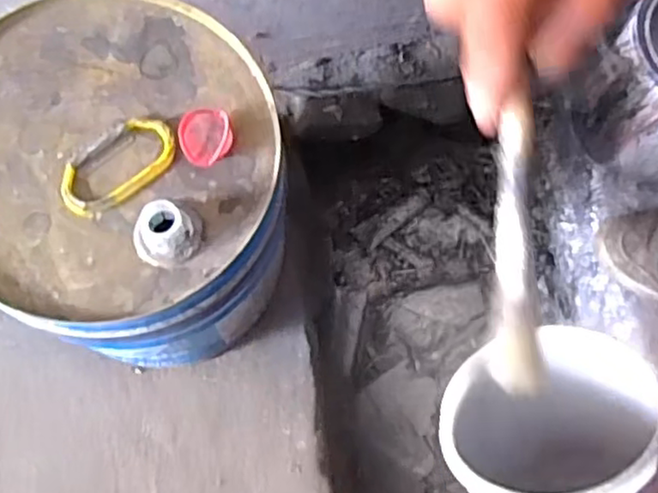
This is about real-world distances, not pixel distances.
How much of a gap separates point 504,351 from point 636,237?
618 millimetres

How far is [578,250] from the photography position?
3.053 ft

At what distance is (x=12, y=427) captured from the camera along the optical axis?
773 mm

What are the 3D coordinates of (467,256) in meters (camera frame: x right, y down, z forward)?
(0.220, 0.016, 1.077)

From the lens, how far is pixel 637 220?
2.695ft

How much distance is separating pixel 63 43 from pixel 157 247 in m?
0.187

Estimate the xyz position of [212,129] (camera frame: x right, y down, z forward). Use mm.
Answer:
(-85, -86, 489)

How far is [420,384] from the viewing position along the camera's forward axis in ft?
3.283

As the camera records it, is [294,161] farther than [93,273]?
Yes

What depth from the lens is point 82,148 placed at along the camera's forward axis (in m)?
0.488

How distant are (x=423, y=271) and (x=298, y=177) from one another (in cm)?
27.0

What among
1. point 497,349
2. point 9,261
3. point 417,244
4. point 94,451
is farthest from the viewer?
point 417,244

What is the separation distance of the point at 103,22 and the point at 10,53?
73 millimetres

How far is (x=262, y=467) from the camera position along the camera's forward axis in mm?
783

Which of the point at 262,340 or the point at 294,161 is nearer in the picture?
the point at 262,340

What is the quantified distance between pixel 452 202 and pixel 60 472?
0.700 meters

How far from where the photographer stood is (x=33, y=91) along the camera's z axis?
499 millimetres

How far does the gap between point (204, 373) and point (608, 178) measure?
552 millimetres

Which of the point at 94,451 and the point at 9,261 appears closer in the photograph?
the point at 9,261

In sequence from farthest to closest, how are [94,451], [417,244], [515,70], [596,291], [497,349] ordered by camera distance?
[417,244]
[596,291]
[94,451]
[497,349]
[515,70]

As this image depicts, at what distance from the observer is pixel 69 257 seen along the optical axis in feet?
1.549

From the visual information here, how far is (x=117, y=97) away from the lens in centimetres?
50.4

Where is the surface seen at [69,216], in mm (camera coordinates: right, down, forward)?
(-186, -22, 479)
